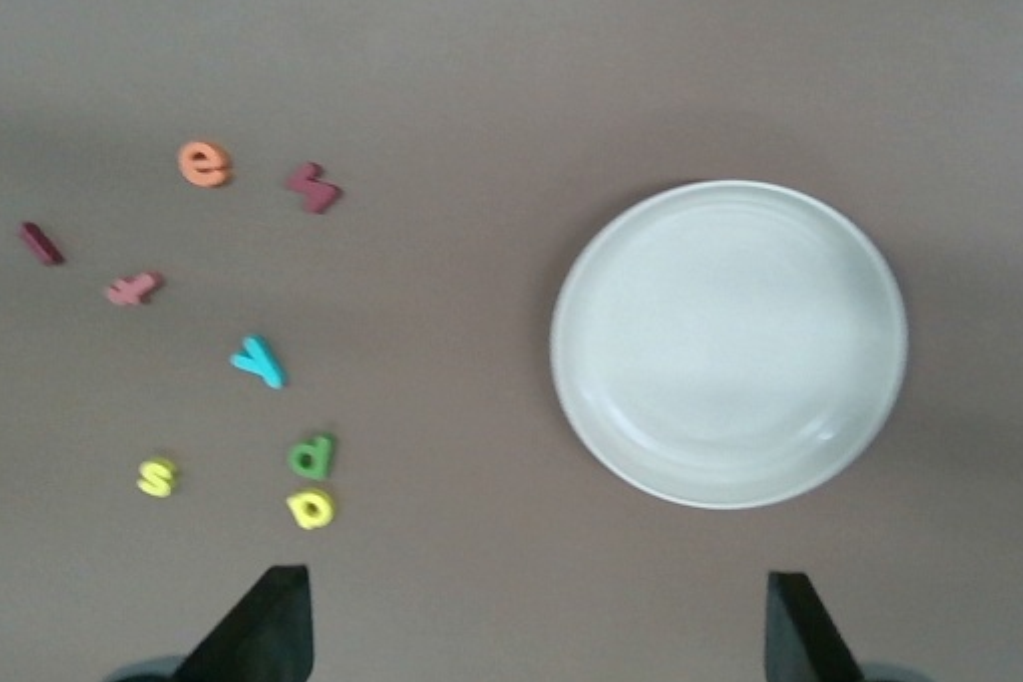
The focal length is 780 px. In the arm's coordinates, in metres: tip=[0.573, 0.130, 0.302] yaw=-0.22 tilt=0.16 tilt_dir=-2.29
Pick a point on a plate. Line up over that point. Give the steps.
Plate: at (733, 331)
Spot straight below the gripper: (613, 276)
Offset right in the picture: about 0.070 m
Offset up in the picture: about -0.035 m
Picture right, in the arm's axes = (cos(yaw), sin(yaw)) = (cos(-0.22), sin(-0.22)) = (0.976, -0.218)
Picture up, in the arm's axes = (-sin(yaw), cos(yaw)) = (0.218, 0.976)
Move = offset right * picture right + offset up * picture up = 0.070 * (0.976, -0.218) + (-0.035) * (0.218, 0.976) = (0.061, -0.049) m
Goal = tip + move = (0.573, 0.130) + (0.061, -0.049) = (0.634, 0.081) m
Length of the move = sqrt(0.061^2 + (-0.049)^2) = 0.078 m
Already lined up (within 0.02 m)? 0.078 >= 0.02, so no
